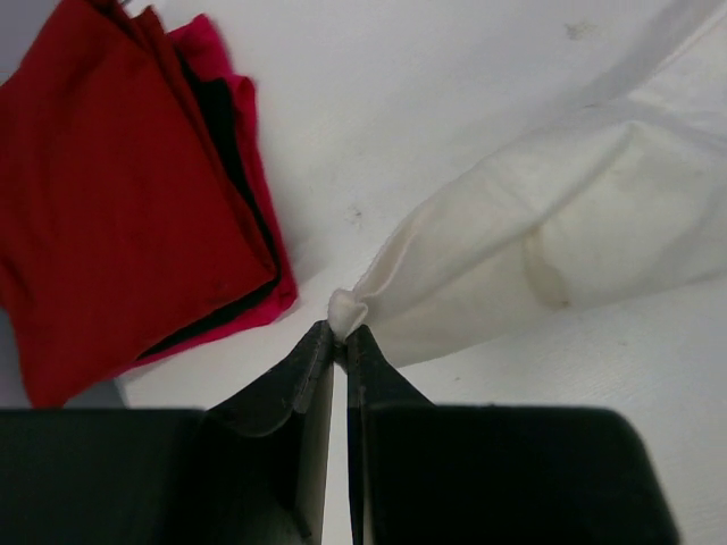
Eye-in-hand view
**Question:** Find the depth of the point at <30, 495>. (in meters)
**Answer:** It's roughly 0.031 meters from the lens.

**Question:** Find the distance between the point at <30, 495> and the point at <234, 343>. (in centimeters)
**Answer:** Approximately 36.8 centimeters.

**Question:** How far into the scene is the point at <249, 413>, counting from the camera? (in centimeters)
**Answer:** Close to 7.4 centimeters.

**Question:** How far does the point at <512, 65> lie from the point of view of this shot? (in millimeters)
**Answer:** It's 304 millimeters away.

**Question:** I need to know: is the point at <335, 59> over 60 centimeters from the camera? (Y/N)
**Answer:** N

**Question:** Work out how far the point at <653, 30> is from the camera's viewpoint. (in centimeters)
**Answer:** Its depth is about 27.6 centimeters.

